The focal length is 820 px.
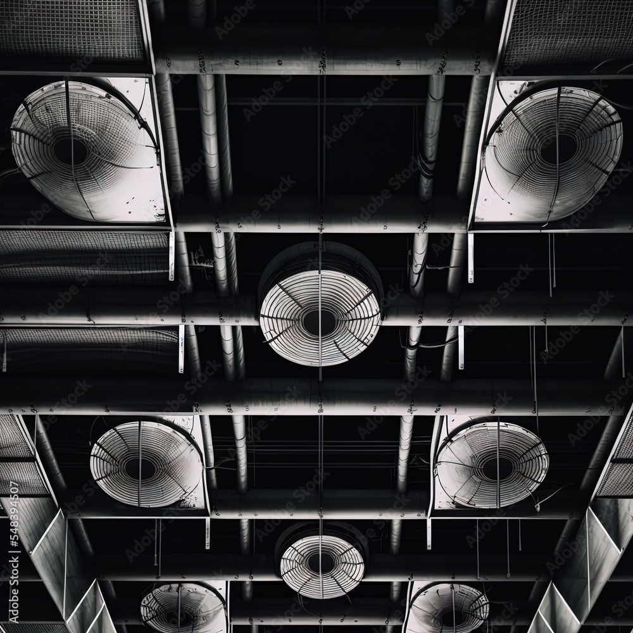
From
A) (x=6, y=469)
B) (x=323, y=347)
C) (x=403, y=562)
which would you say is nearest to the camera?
(x=323, y=347)

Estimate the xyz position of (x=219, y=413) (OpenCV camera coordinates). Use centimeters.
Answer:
(-120, 120, 1011)

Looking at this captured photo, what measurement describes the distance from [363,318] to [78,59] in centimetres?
380

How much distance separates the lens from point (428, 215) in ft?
27.2

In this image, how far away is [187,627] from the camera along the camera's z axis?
12750 millimetres

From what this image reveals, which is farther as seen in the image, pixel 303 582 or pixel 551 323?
pixel 303 582

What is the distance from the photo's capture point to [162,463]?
10.3 metres

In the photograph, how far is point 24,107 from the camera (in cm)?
675

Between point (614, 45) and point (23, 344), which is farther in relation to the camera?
point (23, 344)

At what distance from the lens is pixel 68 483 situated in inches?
462

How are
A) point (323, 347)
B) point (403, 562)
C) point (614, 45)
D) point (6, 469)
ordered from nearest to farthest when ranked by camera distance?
point (614, 45), point (323, 347), point (6, 469), point (403, 562)

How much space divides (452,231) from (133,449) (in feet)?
15.7

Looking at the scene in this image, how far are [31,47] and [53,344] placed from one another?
14.5 feet

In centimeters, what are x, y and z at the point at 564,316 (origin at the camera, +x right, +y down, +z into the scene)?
(279, 0, 922)

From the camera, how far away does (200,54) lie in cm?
696

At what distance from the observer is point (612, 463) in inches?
411

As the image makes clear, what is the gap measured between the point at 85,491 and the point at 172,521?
67.0 inches

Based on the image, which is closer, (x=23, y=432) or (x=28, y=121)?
(x=28, y=121)

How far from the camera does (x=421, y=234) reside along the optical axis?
8.57m

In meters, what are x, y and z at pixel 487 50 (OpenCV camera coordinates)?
(1.45, -2.25, 6.94)

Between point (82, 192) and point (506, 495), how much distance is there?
257 inches

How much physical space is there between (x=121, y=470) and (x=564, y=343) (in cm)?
580

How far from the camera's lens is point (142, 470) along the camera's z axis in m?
10.3
